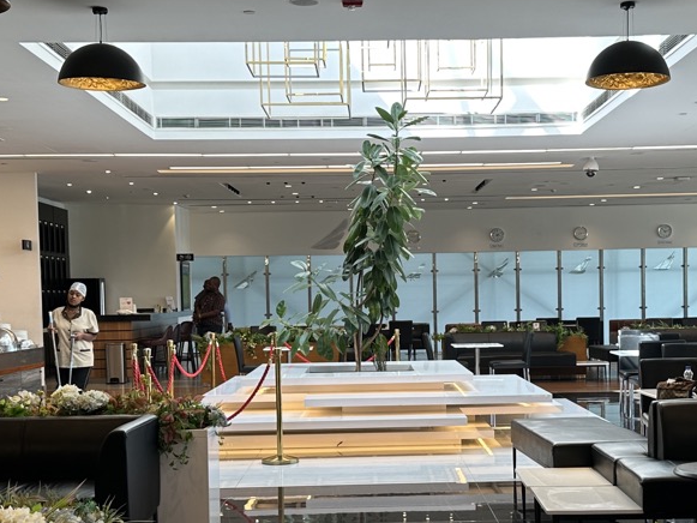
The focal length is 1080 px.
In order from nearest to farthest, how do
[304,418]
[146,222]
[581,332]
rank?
[304,418], [581,332], [146,222]

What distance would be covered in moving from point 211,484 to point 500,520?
6.38ft

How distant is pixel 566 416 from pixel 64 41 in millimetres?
5162

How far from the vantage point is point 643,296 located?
2533cm

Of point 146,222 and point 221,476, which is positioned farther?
point 146,222

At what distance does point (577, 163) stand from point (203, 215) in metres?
10.6

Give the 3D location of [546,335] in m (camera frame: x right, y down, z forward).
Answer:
(3.28, 1.23, 17.58)

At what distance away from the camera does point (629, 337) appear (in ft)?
56.0

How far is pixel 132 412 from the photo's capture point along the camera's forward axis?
6804 mm

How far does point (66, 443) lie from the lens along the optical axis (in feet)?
20.7

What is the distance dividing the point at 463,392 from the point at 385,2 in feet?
15.1

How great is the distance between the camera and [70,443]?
6.31m

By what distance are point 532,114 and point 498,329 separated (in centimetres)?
573

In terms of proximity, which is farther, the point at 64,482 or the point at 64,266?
the point at 64,266

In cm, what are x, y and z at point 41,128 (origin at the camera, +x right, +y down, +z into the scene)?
(-360, -153, 1307)

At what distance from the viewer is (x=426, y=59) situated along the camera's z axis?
14395 millimetres

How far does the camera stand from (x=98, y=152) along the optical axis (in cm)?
1512

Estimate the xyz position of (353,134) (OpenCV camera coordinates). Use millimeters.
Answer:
(77, -1637, 14315)

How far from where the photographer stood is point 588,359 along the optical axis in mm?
17616

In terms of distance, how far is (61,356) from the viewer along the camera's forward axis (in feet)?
38.0

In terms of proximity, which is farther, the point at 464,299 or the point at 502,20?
the point at 464,299

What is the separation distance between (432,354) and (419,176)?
9.50m

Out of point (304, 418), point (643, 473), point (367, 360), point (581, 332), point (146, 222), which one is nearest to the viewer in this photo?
point (643, 473)
